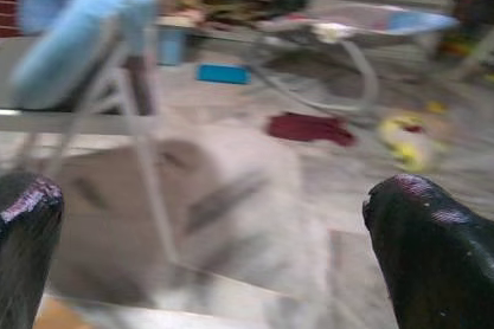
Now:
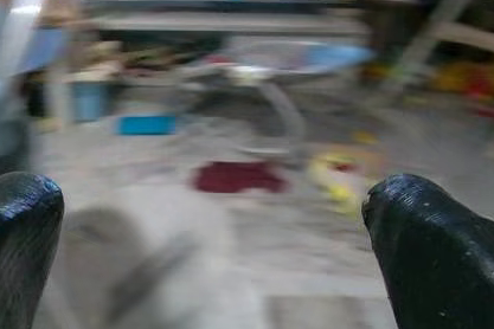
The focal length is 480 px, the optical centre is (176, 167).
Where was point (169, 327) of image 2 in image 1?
[241, 242]
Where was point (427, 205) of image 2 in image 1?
on the gripper
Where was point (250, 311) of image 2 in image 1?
[314, 240]
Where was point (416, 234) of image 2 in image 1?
on the gripper
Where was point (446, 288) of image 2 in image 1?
on the gripper
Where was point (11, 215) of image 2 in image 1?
on the gripper
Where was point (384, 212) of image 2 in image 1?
on the gripper
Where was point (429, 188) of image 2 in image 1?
on the gripper
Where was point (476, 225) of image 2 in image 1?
on the gripper
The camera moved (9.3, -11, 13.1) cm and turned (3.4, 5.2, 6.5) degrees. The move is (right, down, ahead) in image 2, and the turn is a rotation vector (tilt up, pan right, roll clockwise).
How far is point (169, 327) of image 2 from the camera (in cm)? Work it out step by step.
Same point in image 1: (241, 242)
Lens distortion: small
Without the rotation = (241, 242) rotated by (-3.4, -5.2, -6.5) degrees = (207, 265)
Disparity in y = 265 - 327 = -62 px
Pixels from centre = 265 - 167 = 98 px
Depth = (focal length * move down - pixels from centre * move ahead) / disparity = (480 * (-11) - 98 * 13.1) / (-62) = (-5280 - 1283.8) / (-62) = -6563.8 / (-62) = 105.9 cm
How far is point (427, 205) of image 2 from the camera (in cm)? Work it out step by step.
Same point in image 1: it moves with the camera, so can't triangulate
Estimated depth: about 8.4 cm
